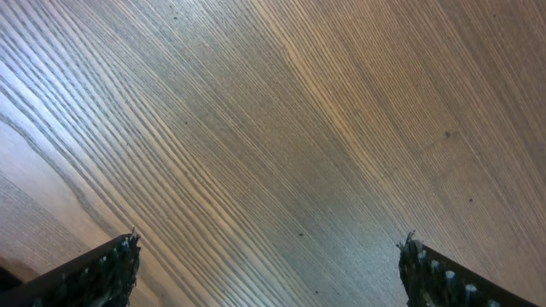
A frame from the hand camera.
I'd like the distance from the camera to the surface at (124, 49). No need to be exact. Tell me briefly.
Looking through the camera, the surface at (124, 49) is about 9 inches away.
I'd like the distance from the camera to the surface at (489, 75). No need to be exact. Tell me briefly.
Looking through the camera, the surface at (489, 75) is about 10 inches away.
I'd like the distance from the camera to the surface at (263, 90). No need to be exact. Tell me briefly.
Looking through the camera, the surface at (263, 90) is about 10 inches away.
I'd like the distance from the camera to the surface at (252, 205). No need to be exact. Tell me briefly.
Looking through the camera, the surface at (252, 205) is about 11 inches away.
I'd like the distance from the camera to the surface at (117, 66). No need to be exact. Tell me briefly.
Looking through the camera, the surface at (117, 66) is about 9 inches away.
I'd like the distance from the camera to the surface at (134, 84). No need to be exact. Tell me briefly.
Looking through the camera, the surface at (134, 84) is about 10 inches away.
